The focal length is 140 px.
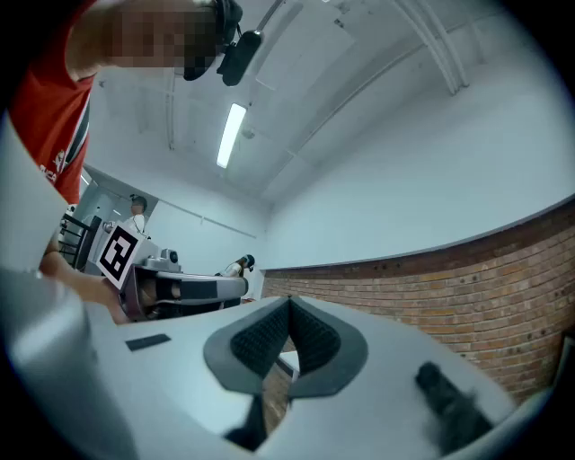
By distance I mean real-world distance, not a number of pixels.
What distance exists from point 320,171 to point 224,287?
2406 mm

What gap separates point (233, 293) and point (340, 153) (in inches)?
90.98

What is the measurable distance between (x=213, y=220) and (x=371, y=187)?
9.781ft

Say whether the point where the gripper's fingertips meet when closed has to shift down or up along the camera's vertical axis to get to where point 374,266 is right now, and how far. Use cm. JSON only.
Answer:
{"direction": "down", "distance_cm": 27.5}

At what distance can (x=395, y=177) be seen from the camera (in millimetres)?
1010

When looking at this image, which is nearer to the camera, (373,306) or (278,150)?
(373,306)

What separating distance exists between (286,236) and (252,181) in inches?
68.35

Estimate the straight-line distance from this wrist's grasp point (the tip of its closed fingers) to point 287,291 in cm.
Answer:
213.7

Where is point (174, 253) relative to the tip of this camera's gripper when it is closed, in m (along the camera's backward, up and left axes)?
(-0.057, 0.017, 0.161)

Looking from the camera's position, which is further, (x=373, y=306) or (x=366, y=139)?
(x=366, y=139)

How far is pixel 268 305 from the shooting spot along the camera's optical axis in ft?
0.300

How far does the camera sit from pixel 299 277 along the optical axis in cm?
190.6

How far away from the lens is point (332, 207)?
63.96 inches

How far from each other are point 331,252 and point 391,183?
35.30 inches

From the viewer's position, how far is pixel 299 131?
1920 millimetres

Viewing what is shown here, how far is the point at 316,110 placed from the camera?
157.0 centimetres

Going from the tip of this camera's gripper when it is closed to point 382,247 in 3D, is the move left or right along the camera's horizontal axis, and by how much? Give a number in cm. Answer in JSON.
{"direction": "right", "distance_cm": 74.3}

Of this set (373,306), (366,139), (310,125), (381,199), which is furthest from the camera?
(310,125)

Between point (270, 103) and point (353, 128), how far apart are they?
126.0 cm

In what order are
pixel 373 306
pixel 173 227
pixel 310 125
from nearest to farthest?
1. pixel 373 306
2. pixel 310 125
3. pixel 173 227

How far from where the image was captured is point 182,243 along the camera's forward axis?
2.331 m

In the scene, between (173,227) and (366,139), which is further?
(173,227)

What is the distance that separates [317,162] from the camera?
229.6cm

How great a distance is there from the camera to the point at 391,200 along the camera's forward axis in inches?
39.30

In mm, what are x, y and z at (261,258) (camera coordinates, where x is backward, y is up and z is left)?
(-3020, -655, 625)

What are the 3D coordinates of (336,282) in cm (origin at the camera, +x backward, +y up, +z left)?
(-135.3, -56.6, -50.3)

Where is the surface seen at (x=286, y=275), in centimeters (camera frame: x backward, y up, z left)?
(-221.5, -77.0, 5.3)
